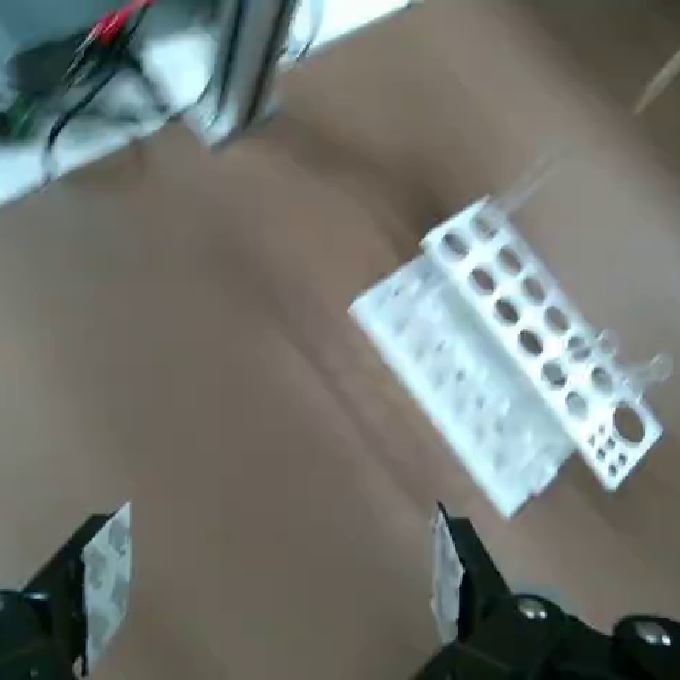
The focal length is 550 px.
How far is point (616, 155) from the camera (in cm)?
64.1
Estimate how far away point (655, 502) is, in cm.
50.3
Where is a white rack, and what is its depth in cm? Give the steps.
Position in the image: (516, 378)
Edge pixels: (419, 256), (623, 478)
Span in pixels = √((623 - 419)² + (478 - 256)²) = 301 px
Real span ≈ 27.3 cm
Distance = focal length × real span / span in pixels = 550 × 27.3 / 301 = 49.9 cm
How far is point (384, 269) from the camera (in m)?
0.496
